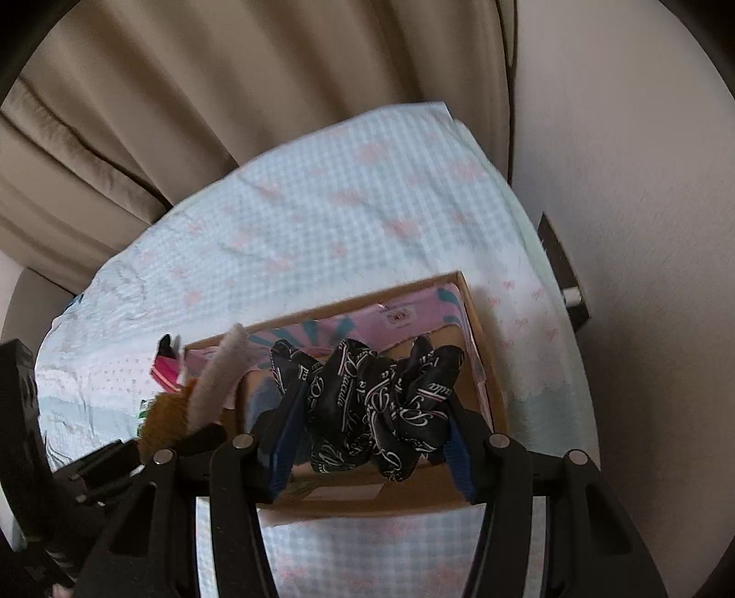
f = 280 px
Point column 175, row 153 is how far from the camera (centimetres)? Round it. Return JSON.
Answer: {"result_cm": 53}
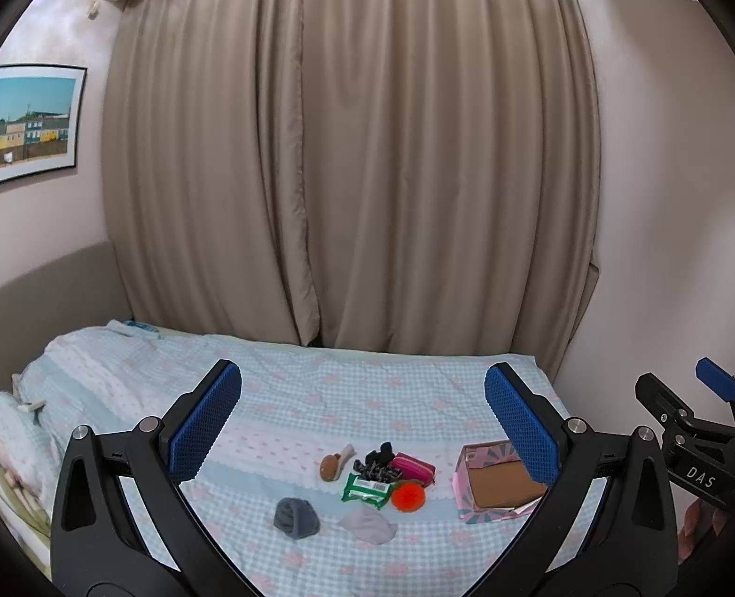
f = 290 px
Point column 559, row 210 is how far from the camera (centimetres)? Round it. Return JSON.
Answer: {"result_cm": 85}
